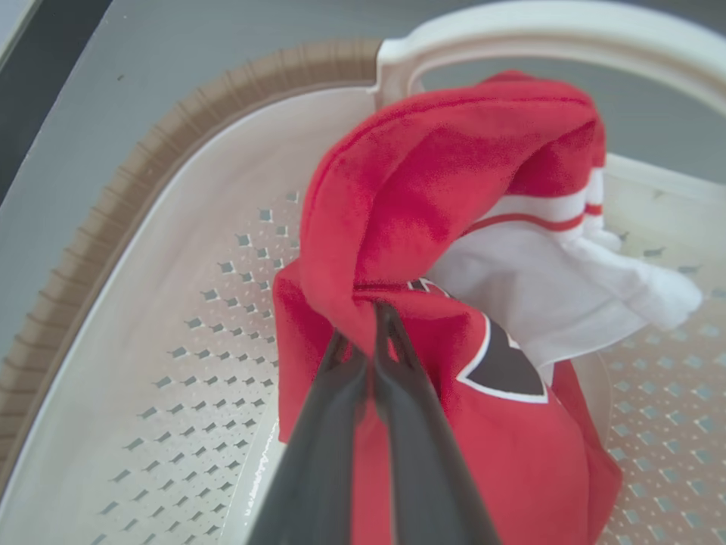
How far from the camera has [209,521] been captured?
0.205 meters

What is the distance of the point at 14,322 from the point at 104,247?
0.772 ft

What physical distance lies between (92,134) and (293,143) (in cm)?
27.6

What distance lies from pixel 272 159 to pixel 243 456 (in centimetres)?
17.7

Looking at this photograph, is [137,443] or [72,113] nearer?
[137,443]

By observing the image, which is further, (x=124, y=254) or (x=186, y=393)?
(x=186, y=393)

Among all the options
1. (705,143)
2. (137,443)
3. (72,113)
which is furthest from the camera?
(72,113)

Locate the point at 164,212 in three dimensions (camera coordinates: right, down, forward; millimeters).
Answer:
(-61, -19, 116)

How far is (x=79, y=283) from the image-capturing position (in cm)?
10.8

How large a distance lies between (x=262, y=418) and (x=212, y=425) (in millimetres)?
37

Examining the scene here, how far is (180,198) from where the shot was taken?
116mm

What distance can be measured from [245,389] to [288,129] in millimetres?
145

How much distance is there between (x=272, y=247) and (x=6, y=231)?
0.875 feet

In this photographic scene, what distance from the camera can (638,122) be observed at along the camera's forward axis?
257mm

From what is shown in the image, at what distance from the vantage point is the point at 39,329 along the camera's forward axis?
0.103 meters

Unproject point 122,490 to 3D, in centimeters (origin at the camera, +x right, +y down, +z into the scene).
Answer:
(-9.6, 8.7, 15.0)

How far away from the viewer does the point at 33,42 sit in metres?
0.284

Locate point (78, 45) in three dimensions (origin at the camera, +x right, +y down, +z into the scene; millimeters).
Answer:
(-248, -198, 313)

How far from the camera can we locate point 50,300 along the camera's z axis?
0.340 feet

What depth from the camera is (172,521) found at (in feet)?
0.601

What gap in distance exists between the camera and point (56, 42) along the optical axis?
0.297 meters

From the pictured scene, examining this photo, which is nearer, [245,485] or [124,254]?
[124,254]

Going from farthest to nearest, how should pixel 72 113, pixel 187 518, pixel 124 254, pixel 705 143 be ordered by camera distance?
pixel 72 113 → pixel 705 143 → pixel 187 518 → pixel 124 254
